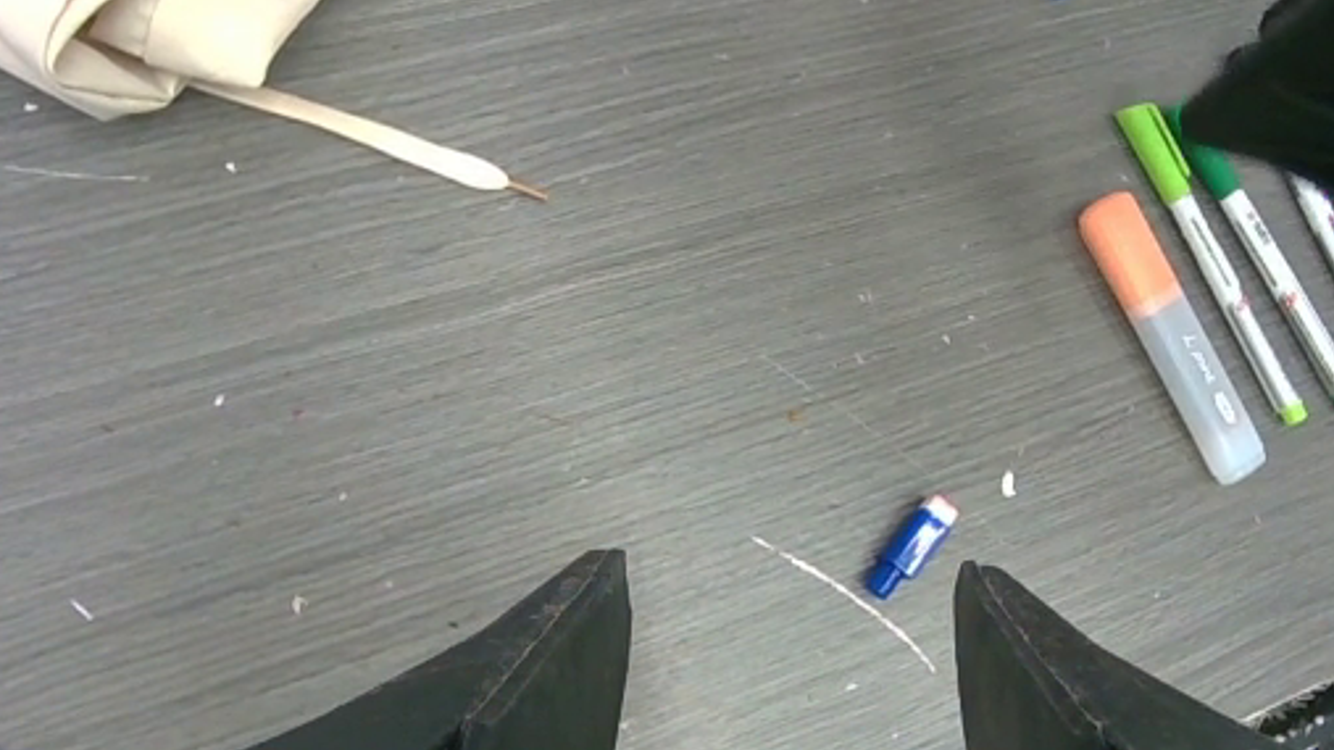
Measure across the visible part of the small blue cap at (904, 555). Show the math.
Physical size: about 4.0 cm
Edge pixels: (871, 593), (950, 504)
Size in pixels = sqrt((950 - 871)^2 + (593 - 504)^2) = 119 px
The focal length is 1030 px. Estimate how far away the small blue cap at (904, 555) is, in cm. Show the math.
Distance = focal length * physical size / size in pixels = 1030 * 4.0 / 119 = 34.6 cm
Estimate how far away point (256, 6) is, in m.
0.289
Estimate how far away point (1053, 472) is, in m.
0.381
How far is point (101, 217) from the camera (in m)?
0.303
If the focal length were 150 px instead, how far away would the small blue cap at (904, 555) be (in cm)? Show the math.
Distance = focal length * physical size / size in pixels = 150 * 4.0 / 119 = 5.0 cm
